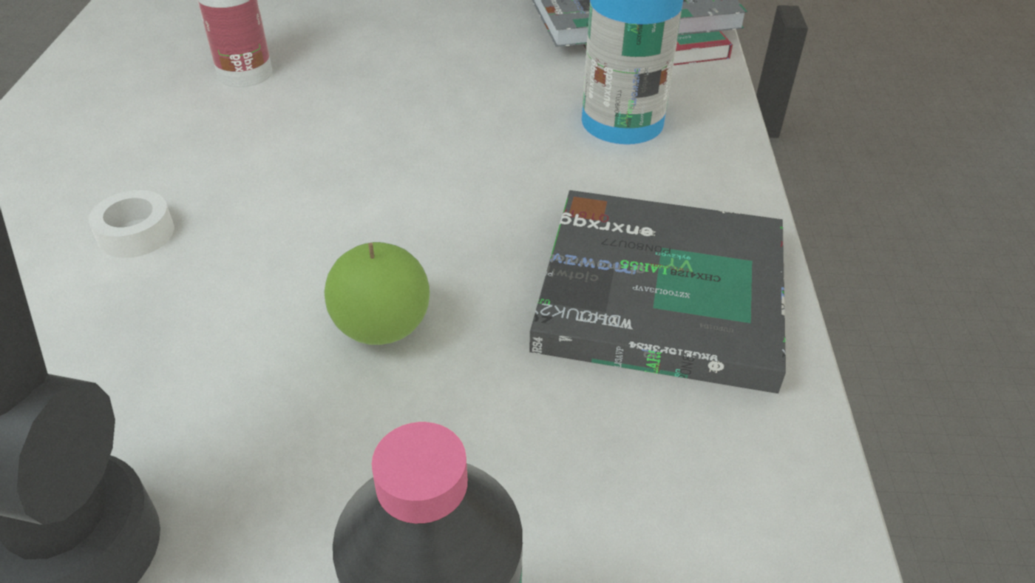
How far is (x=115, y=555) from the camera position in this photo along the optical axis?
37.9 cm

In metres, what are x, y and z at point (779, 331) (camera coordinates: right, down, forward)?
(0.154, 0.024, 0.498)

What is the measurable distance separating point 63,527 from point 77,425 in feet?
0.182

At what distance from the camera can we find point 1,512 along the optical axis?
1.084 ft

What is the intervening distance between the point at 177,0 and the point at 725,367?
0.672 m

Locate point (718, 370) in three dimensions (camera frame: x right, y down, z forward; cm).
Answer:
(11.5, 4.5, 48.6)

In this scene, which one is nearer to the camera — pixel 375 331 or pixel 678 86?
pixel 375 331

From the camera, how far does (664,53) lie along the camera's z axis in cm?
62.5

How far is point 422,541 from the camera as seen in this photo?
0.894 feet

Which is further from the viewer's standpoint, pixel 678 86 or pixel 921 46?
pixel 921 46

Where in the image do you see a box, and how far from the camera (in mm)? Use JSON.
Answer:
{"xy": [665, 291], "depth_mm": 521}

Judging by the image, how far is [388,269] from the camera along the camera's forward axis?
481 mm

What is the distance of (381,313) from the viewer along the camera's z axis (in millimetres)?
477

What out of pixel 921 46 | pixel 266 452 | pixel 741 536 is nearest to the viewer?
pixel 741 536

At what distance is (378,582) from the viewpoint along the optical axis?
10.97 inches

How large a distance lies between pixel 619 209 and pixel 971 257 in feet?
4.736

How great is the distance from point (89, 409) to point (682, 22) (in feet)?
1.981

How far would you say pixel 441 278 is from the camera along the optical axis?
1.828ft
